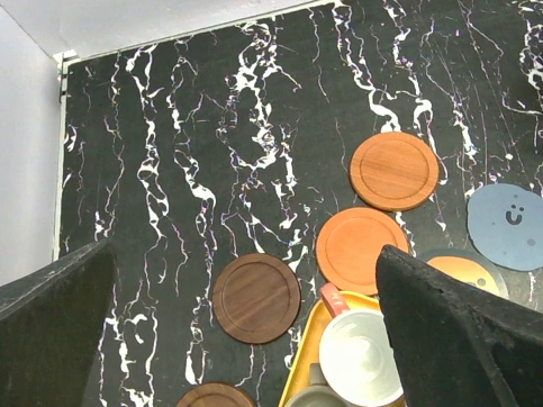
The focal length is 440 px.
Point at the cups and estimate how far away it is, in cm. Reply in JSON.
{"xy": [360, 356], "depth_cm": 32.6}
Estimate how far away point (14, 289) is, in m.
0.10
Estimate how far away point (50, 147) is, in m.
0.56
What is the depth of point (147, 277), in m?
0.47
